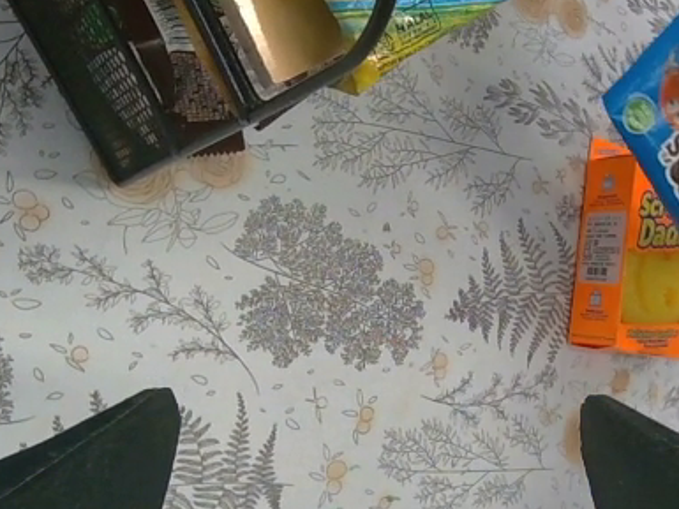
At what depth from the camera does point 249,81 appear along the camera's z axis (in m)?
0.193

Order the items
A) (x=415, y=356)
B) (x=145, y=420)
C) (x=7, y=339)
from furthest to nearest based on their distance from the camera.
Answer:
(x=415, y=356)
(x=7, y=339)
(x=145, y=420)

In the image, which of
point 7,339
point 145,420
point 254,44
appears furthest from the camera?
point 7,339

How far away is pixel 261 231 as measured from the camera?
14.48 inches

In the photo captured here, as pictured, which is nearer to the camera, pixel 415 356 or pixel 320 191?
pixel 320 191

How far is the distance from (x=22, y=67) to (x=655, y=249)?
39.8 cm

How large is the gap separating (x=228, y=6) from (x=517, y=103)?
1.026ft

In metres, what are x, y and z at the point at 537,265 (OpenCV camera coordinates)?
(0.136, 0.008, 0.470)

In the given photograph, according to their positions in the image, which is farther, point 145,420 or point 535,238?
point 535,238

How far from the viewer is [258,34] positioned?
18.5 centimetres

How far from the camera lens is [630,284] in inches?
18.07

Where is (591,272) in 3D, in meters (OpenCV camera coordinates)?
(0.177, 0.012, 0.476)

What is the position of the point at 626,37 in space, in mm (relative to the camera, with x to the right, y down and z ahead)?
(214, -160, 516)

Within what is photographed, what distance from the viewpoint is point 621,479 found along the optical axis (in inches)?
4.66

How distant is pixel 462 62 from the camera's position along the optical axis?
0.436 metres

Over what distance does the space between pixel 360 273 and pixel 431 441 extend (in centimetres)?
11.8

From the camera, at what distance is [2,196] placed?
0.307 m

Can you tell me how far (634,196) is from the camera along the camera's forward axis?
0.458 meters

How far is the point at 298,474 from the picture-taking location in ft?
1.237

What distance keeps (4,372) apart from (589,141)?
0.400 m

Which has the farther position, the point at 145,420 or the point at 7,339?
the point at 7,339

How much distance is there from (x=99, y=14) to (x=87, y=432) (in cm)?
22.6

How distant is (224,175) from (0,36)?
111 millimetres
